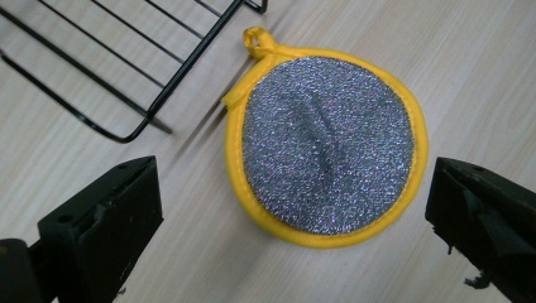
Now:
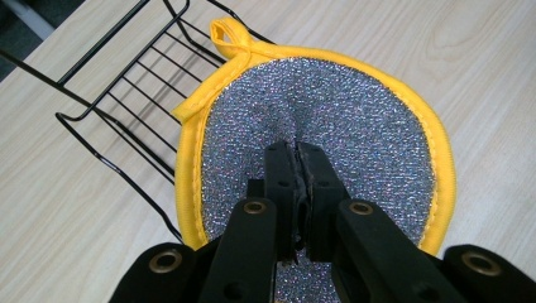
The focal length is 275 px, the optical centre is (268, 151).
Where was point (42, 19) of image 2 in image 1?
out of view
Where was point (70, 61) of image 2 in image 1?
out of view
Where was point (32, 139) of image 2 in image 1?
out of view
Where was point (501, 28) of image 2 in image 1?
out of view
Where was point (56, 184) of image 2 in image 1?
out of view
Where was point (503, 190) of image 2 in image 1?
[394, 49]
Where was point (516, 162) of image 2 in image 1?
[407, 24]
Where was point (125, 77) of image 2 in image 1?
out of view
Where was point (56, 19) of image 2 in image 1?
out of view
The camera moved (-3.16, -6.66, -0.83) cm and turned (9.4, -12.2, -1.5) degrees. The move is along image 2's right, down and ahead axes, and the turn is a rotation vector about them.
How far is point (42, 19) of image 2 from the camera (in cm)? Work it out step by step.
In image 1: out of view, so can't triangulate
Estimated depth ≈ 101.3 cm
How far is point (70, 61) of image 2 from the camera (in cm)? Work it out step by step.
In image 1: out of view, so can't triangulate
Estimated depth ≈ 28.6 cm
